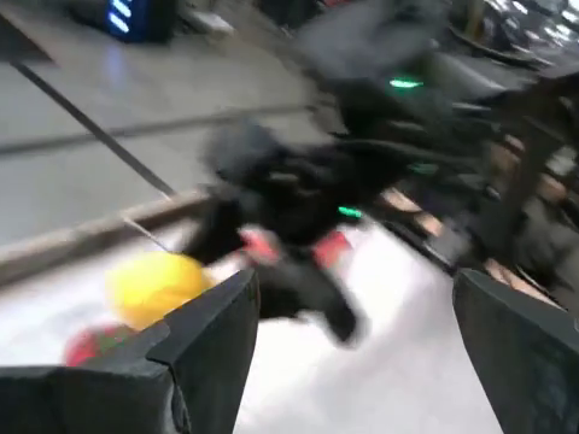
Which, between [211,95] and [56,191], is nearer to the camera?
[56,191]

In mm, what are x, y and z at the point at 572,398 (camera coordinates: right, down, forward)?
(46, 29, 59)

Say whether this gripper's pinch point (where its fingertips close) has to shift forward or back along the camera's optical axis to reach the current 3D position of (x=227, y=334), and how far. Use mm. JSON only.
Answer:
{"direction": "back", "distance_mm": 27}

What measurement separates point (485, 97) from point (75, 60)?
3.15 meters

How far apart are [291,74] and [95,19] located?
2.00 meters

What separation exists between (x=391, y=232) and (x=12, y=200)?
1.57m

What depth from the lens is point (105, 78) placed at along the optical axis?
108.81 inches

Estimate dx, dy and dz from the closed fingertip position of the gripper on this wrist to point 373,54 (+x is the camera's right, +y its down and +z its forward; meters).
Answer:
(0.026, -0.107, 0.098)

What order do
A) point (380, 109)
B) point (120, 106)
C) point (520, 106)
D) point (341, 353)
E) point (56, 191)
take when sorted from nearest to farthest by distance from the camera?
point (380, 109) → point (520, 106) → point (341, 353) → point (56, 191) → point (120, 106)

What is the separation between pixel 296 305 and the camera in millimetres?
244

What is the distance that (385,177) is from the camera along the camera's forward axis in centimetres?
26.5

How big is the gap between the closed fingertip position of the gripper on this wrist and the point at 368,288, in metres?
0.51

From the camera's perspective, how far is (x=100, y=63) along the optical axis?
2.91 m

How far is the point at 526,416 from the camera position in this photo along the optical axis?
0.232 ft

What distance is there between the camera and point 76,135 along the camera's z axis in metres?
2.14

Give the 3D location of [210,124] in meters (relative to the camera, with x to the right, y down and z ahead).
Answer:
(-0.551, -0.652, 2.818)

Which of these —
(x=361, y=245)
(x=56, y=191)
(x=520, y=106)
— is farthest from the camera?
(x=56, y=191)

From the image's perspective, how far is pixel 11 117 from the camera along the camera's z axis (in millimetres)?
2050

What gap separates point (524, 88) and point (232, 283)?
313 mm

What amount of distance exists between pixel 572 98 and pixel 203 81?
331.5 cm

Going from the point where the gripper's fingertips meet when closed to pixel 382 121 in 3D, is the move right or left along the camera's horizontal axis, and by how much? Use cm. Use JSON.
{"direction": "right", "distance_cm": 3.7}

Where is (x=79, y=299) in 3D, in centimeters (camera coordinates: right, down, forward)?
(-21.5, 8.5, 41.6)

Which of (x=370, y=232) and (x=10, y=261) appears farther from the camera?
(x=370, y=232)

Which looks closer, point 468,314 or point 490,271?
point 468,314

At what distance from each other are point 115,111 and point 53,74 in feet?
1.55

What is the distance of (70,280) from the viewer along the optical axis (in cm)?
43.0

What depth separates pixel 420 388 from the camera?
483mm
